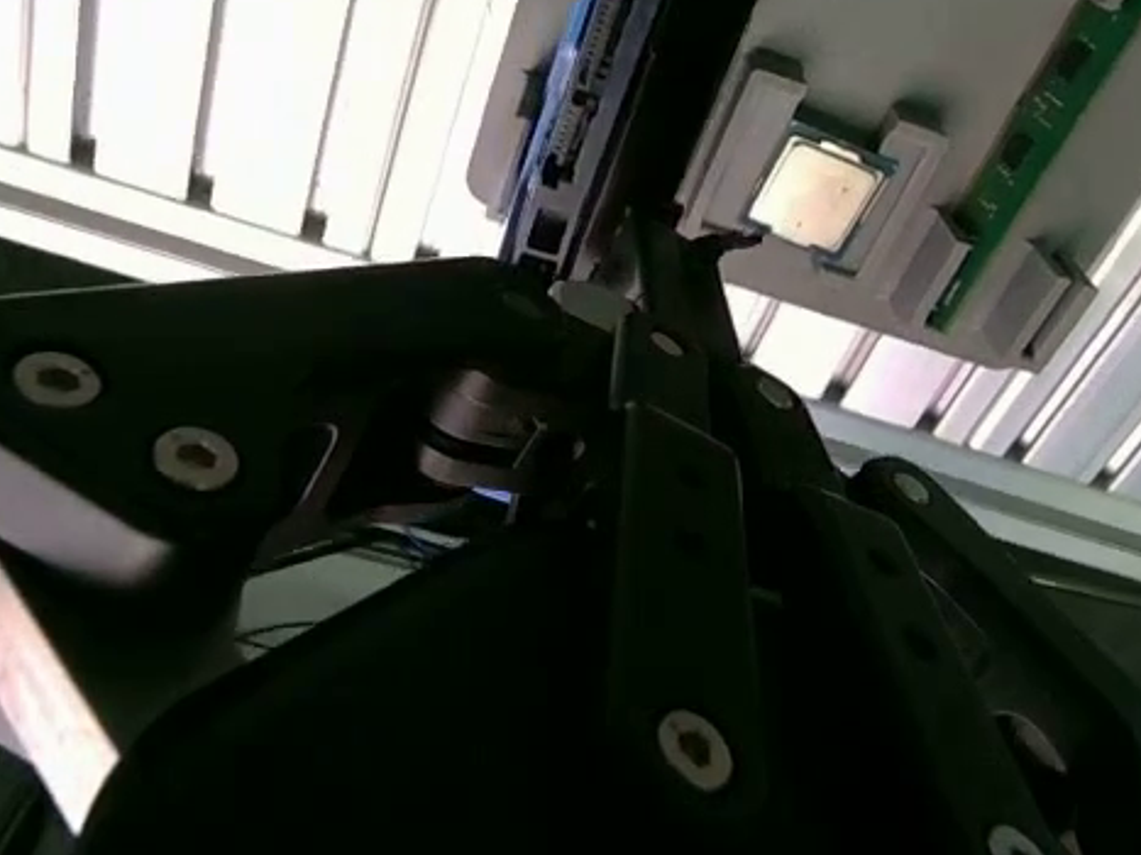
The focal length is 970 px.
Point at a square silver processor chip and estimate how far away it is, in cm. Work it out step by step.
Location: (817, 194)
Edge pixels: (791, 241), (842, 146)
Size in the image = √((842 − 791)² + (241 − 146)²) = 108 px
Real size ≈ 3.3 cm
Distance from the camera = focal length × real size / size in the image = 970 × 3.3 / 108 = 29.6 cm
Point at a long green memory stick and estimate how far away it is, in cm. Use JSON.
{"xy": [1100, 35], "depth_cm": 26.4}
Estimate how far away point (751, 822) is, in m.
0.061
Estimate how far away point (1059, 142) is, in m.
0.270
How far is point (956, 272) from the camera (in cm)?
30.1
